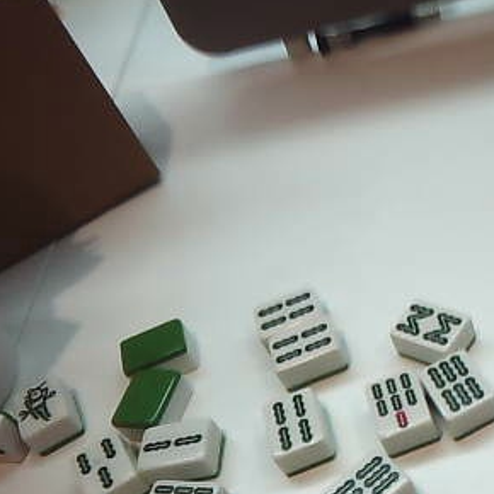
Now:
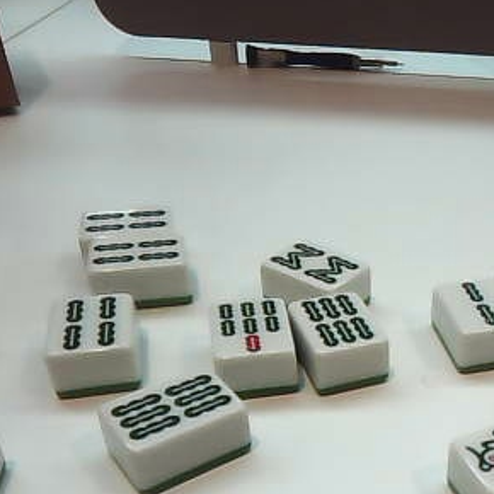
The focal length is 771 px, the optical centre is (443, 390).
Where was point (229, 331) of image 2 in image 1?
[383, 411]
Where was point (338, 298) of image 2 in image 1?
[452, 360]
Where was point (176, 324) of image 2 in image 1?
[342, 391]
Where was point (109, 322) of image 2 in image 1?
[304, 420]
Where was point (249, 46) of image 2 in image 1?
[318, 35]
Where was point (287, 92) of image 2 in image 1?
[362, 83]
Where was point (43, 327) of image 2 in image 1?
[257, 413]
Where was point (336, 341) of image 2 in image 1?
[458, 405]
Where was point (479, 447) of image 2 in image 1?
out of view
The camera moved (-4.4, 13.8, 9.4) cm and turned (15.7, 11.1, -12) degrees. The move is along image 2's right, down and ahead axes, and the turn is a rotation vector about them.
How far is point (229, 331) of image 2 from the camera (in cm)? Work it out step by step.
Same point in image 1: (383, 411)
Lens distortion: small
Without the rotation = (383, 411) rotated by (-15.7, -11.1, 12) degrees = (196, 602)
Parallax in y = 602 - 331 = 271 px
Pixels from centre = 602 - 390 = 212 px
Depth = (focal length * move down - pixels from centre * move ahead) / parallax = (771 * 13.8 - 212 * 9.4) / 271 = (10639.8 - 1992.8) / 271 = 8647 / 271 = 31.9 cm
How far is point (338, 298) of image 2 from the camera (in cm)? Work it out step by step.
Same point in image 1: (452, 360)
Lens distortion: small
Without the rotation = (452, 360) rotated by (-15.7, -11.1, 12) degrees = (283, 561)
Parallax in y = 561 - 298 = 263 px
Pixels from centre = 561 - 390 = 171 px
Depth = (focal length * move down - pixels from centre * move ahead) / parallax = (771 * 13.8 - 171 * 9.4) / 263 = (10639.8 - 1607.4) / 263 = 9032.4 / 263 = 34.3 cm
